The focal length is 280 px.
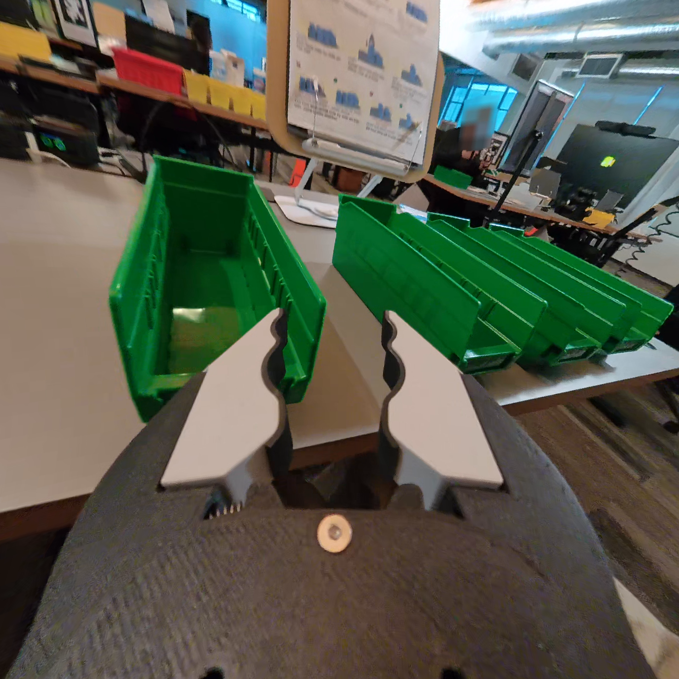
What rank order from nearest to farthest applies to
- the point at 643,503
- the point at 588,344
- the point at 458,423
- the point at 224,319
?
the point at 458,423
the point at 224,319
the point at 588,344
the point at 643,503

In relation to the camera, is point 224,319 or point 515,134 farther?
point 515,134

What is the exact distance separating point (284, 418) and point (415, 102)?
2.228ft

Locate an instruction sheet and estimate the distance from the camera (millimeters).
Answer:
[353,73], 481 millimeters

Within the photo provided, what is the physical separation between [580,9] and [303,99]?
6.484 m

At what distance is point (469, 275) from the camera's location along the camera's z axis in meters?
0.343

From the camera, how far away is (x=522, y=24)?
4729 mm

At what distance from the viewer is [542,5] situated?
14.212 feet

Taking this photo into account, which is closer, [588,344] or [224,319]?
[224,319]

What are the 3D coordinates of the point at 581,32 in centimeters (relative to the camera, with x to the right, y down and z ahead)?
(383.0, -486.7, 451.4)

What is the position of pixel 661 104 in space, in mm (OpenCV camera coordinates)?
(5435, -3972, 4808)

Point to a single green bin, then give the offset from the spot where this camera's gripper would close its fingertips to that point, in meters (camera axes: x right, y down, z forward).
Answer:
(205, 286), offset (-0.152, -0.046, 0.171)

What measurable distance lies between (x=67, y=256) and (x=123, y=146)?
2.530 m

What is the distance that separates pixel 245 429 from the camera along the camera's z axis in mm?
73

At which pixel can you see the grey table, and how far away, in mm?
(55, 331), 225 mm

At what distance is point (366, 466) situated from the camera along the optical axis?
343 millimetres

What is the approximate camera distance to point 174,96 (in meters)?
1.354

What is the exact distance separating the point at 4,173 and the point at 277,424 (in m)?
0.618

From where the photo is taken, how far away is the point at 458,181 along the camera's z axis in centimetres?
253.6

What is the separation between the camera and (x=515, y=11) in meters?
4.674
